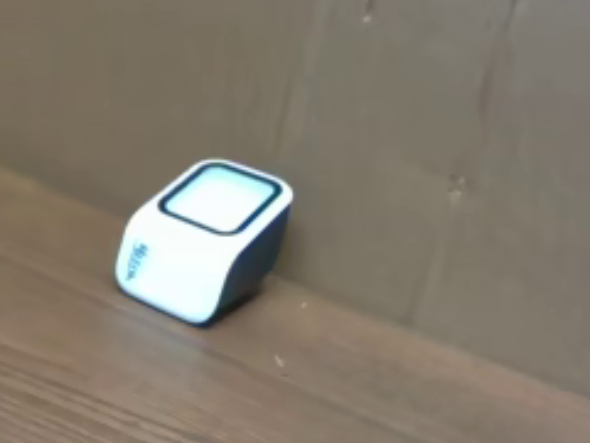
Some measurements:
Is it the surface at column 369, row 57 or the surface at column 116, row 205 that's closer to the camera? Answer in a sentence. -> The nearer to the camera, of the surface at column 369, row 57 and the surface at column 116, row 205, is the surface at column 369, row 57.
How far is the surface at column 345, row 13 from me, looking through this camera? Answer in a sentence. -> The image puts the surface at column 345, row 13 at a depth of 63.5 cm.
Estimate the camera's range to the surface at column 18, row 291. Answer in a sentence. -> The distance from the camera to the surface at column 18, row 291 comes out to 55.0 cm.
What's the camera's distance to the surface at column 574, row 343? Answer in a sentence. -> From the viewpoint of this photo, the surface at column 574, row 343 is 61.2 cm away.
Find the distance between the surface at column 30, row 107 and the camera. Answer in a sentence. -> Measured from the camera, the surface at column 30, row 107 is 79.2 cm away.
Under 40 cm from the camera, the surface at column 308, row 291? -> Nope.
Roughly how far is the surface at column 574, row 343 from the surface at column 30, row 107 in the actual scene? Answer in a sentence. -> The distance from the surface at column 574, row 343 to the surface at column 30, row 107 is 54.2 cm.
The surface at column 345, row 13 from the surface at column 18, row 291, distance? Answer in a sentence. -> The straight-line distance between the surface at column 345, row 13 and the surface at column 18, row 291 is 32.4 cm.
